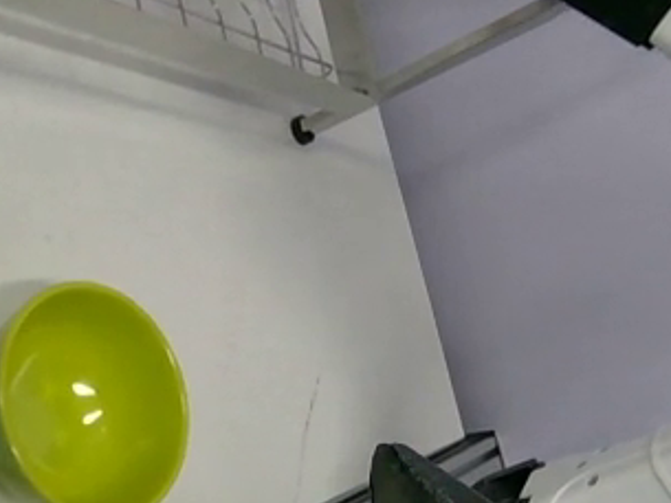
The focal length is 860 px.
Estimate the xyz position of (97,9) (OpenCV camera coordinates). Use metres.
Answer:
(-0.123, -0.125, 0.448)

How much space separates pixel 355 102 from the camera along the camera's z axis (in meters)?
0.674

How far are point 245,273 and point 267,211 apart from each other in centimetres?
6.3

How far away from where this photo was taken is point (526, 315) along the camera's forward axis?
2.734 ft

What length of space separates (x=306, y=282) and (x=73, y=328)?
0.890 ft

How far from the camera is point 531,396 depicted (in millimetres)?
831

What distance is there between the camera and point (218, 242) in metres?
0.578

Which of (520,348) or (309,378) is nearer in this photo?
(309,378)

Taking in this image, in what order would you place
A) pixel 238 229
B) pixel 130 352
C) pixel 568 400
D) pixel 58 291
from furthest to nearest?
pixel 568 400
pixel 238 229
pixel 130 352
pixel 58 291

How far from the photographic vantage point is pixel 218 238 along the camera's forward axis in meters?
0.579

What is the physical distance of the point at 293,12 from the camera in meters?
0.751

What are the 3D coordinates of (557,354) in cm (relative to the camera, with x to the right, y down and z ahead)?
(20.0, 9.6, 81.8)

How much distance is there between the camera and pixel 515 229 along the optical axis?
2.749ft

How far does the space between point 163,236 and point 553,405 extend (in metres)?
0.447

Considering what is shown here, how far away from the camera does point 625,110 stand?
31.14 inches

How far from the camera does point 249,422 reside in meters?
0.550

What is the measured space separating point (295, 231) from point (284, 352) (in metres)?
0.104

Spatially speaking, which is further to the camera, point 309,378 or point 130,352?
point 309,378

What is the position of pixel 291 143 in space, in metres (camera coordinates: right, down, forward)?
(-0.036, -0.083, 0.693)

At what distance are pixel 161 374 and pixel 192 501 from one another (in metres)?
0.106

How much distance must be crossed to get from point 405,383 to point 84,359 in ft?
1.243

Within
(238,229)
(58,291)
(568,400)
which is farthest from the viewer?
(568,400)

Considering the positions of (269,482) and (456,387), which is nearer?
(269,482)
